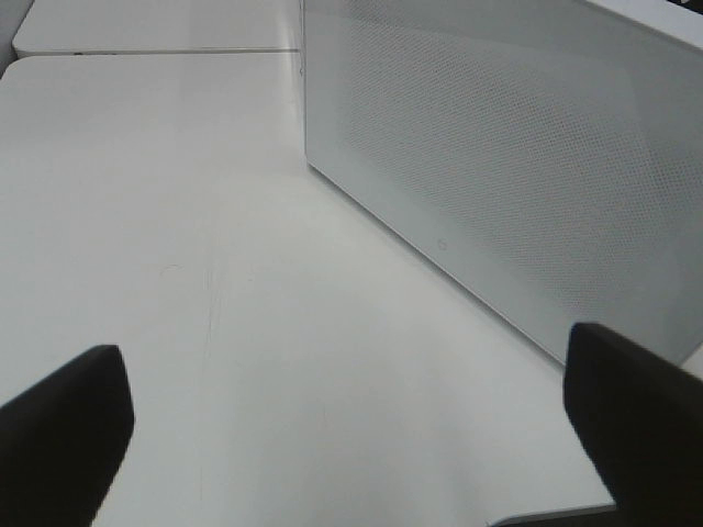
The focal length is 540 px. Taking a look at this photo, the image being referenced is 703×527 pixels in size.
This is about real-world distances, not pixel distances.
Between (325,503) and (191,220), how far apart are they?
273 mm

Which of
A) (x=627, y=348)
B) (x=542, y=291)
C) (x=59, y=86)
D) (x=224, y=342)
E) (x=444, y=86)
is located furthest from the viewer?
(x=59, y=86)

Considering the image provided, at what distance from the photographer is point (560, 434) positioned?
1.246 feet

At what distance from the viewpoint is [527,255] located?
37.1 centimetres

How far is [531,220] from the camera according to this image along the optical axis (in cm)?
35.1

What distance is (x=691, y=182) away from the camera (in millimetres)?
258

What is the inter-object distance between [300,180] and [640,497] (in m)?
0.466

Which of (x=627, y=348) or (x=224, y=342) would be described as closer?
(x=627, y=348)

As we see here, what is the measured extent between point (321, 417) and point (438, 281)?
155 millimetres

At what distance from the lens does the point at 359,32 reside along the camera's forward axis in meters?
0.385

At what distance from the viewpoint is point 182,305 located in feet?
1.425

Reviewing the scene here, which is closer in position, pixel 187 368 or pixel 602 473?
pixel 602 473

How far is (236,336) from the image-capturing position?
1.373 ft

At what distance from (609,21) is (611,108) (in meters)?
0.042

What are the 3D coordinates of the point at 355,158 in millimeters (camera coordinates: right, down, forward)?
(5, -71, 474)

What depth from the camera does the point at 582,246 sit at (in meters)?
0.329

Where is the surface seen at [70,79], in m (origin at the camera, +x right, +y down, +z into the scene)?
(-0.324, -0.186, 0.636)

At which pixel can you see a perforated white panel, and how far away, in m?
(506,165), 0.342 m
